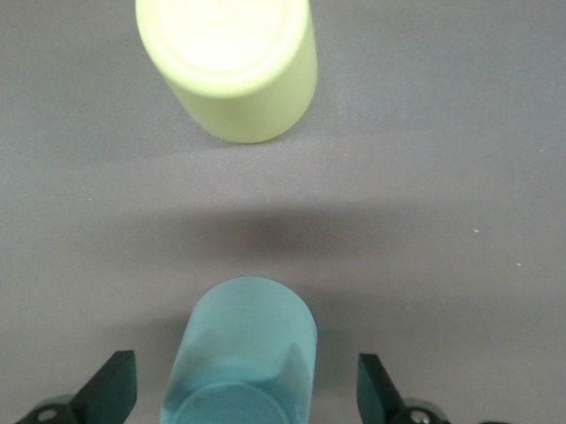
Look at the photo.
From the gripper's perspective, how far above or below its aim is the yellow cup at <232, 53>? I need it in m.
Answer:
Up 0.119m.
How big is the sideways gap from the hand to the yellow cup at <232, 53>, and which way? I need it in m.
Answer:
Left 0.003m.
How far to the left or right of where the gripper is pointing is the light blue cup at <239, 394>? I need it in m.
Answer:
Left 0.002m.
